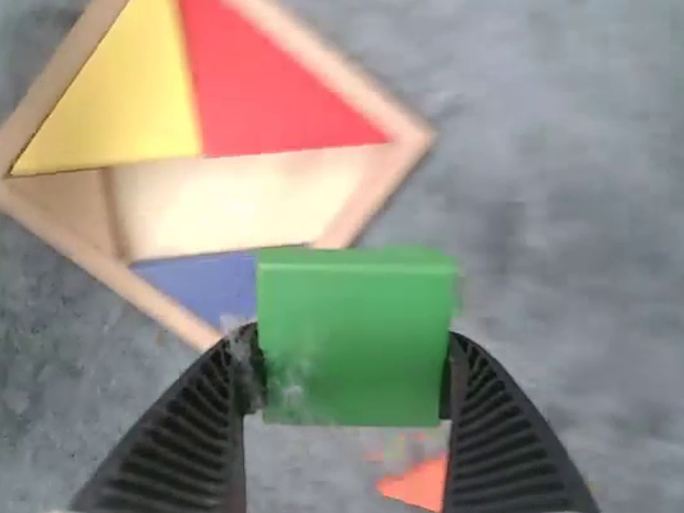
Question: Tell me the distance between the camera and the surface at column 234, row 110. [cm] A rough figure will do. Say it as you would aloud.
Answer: twenty-two centimetres

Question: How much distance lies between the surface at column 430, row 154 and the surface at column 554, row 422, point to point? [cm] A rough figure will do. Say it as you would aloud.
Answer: thirteen centimetres

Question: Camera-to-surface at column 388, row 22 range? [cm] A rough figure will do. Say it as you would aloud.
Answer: twenty-two centimetres

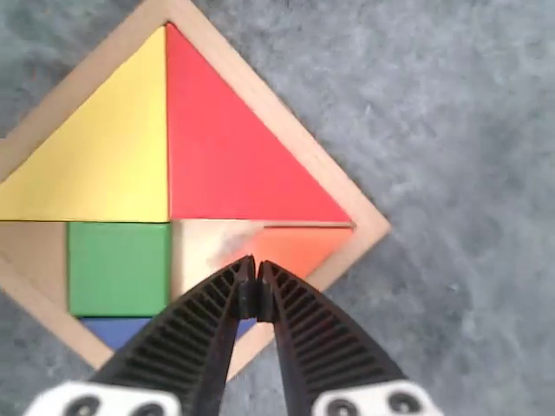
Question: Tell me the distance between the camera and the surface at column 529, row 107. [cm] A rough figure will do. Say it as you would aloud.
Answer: sixteen centimetres

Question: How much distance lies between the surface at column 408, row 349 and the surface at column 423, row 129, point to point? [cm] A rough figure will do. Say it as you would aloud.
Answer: nine centimetres

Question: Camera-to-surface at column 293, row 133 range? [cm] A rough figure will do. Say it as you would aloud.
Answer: fifteen centimetres

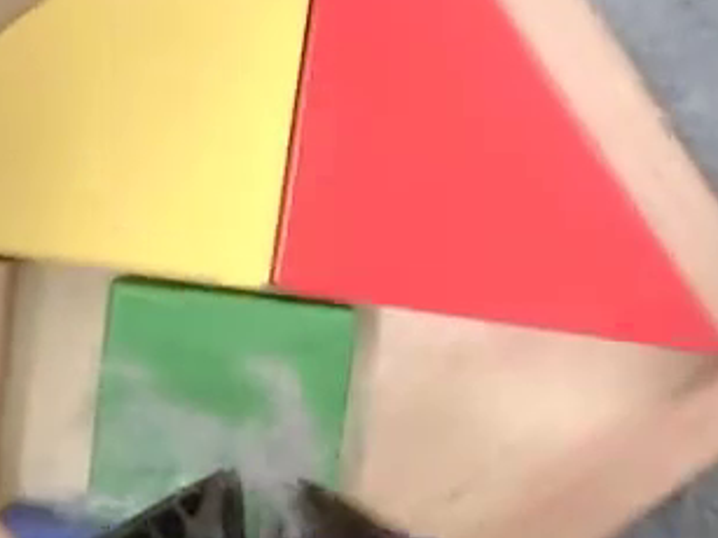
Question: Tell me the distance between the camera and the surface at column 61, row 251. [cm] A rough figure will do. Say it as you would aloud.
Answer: fifteen centimetres

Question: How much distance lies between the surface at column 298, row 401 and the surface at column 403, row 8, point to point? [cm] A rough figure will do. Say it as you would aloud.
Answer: six centimetres

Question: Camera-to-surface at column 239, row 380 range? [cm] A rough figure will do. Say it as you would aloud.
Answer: fifteen centimetres

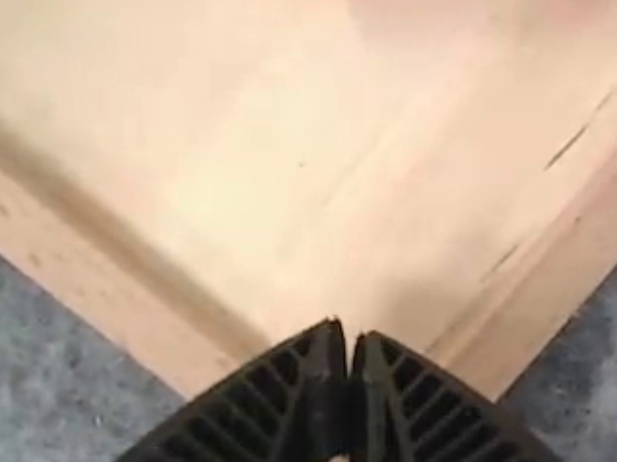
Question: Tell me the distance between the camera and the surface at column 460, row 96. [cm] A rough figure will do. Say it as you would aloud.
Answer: fourteen centimetres

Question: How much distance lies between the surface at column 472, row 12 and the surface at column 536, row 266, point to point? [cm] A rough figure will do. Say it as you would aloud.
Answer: four centimetres

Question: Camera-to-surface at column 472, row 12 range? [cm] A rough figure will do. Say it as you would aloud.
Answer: thirteen centimetres

